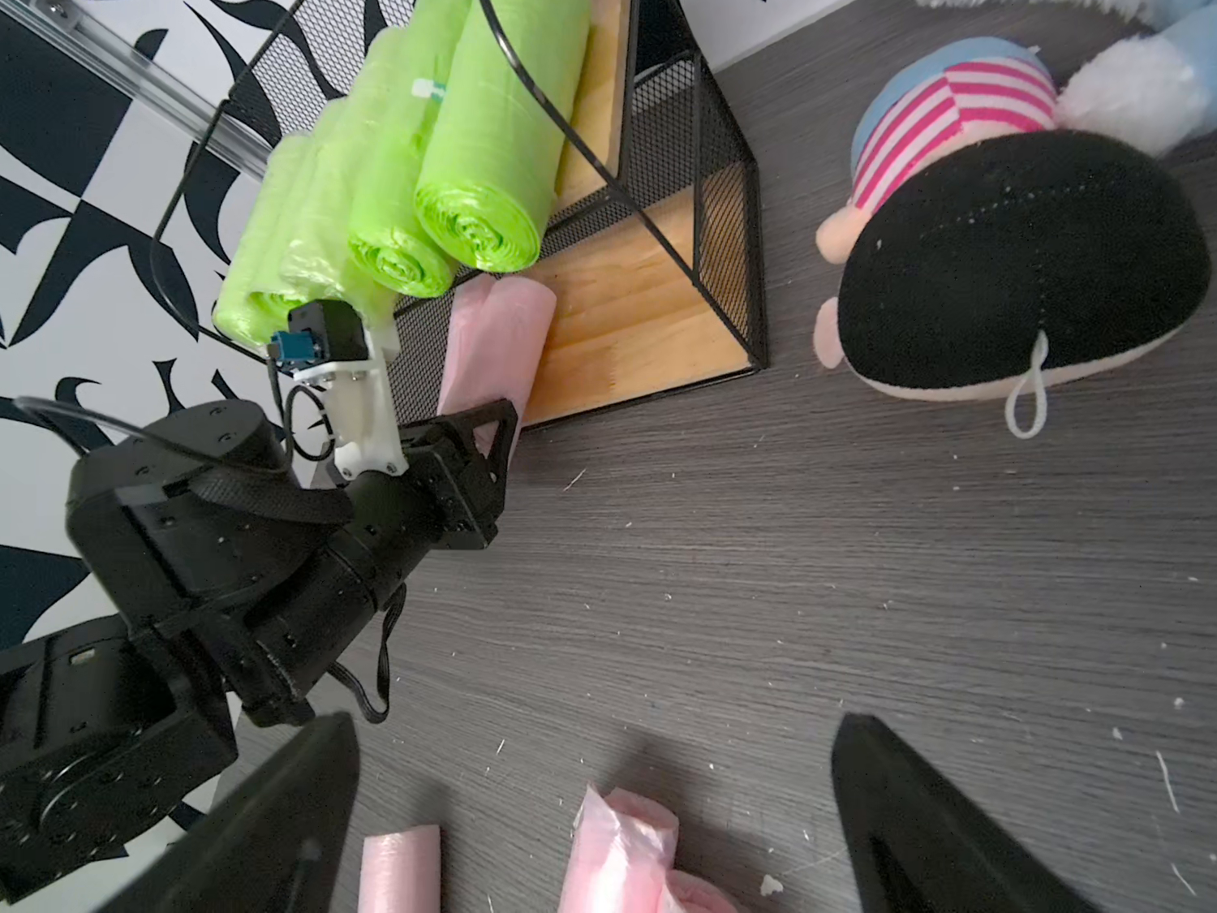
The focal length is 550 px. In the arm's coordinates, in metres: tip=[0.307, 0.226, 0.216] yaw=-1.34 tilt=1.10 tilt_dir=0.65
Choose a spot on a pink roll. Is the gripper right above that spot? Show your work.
Pink roll: pixel (509, 334)
Where the gripper would land: (901, 744)
Gap right in the picture ≈ -0.203 m
Gap up in the picture ≈ 0.256 m
Picture right, in the arm's axes = (cos(yaw), sin(yaw)) = (cos(-1.34), sin(-1.34)) = (0.229, -0.973)
Picture up, in the arm's axes = (-sin(yaw), cos(yaw)) = (0.973, 0.229)
Move = gap right × picture right + gap up × picture up = -0.203 × (0.229, -0.973) + 0.256 × (0.973, 0.229) = (0.203, 0.256) m
New position = tip + move = (0.307, 0.226) + (0.203, 0.256) = (0.510, 0.482) m
Length of the move = √(0.203² + 0.256²) = 0.327 m
Lined up (within 0.02 m)? 0.327 ≥ 0.02, so no
